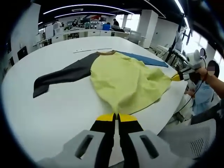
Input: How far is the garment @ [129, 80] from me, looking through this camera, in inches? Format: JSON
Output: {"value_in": 10.3}
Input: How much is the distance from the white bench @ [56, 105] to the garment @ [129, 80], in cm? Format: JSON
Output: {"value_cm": 25.8}
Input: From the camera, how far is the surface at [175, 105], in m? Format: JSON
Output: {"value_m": 0.223}
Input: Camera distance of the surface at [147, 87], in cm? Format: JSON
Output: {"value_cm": 25.6}
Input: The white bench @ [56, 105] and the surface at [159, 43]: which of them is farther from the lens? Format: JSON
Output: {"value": "surface at [159, 43]"}
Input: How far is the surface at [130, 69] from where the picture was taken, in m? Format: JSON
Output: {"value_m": 0.326}
